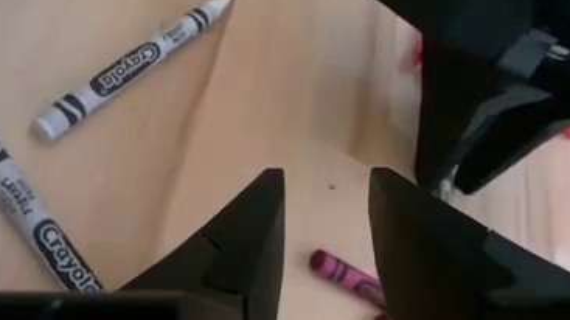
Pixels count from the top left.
The maroon-purple crayon at [330, 267] won't move. To reach it, does the grey crayon at [75, 106] go up or down in the image?
[A] down
[B] up
-> A
Which side should the gripper move toward to increase its distance from the grey crayon at [75, 106]?
[A] left
[B] right
-> B
left or right: which way does the grey crayon at [75, 106] go to reach the maroon-purple crayon at [330, 267]?
[A] left
[B] right
-> B
